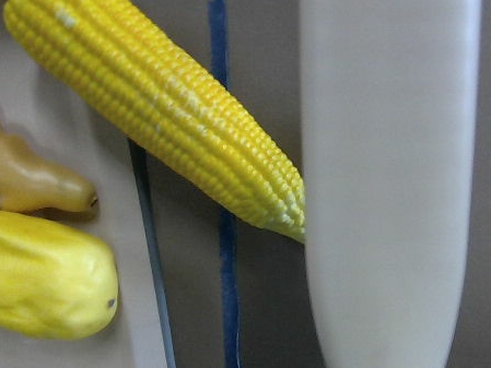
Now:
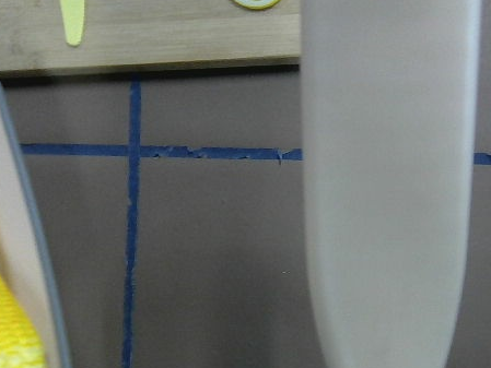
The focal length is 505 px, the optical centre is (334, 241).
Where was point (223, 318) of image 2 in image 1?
hidden
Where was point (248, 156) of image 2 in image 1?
out of view
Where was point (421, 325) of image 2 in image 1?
moved
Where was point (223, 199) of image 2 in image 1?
out of view
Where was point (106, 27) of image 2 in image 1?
out of view
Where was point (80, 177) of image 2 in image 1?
out of view
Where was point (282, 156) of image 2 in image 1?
out of view
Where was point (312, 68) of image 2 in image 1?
moved
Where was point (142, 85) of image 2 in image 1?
out of view
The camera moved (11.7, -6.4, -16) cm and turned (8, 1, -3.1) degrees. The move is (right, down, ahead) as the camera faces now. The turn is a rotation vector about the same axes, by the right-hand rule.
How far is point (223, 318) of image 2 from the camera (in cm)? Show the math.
Same point in image 1: hidden, so can't triangulate
Depth by eye ≈ 44.2 cm
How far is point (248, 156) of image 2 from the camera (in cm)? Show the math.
Same point in image 1: out of view, so can't triangulate
Depth by eye ≈ 43.9 cm
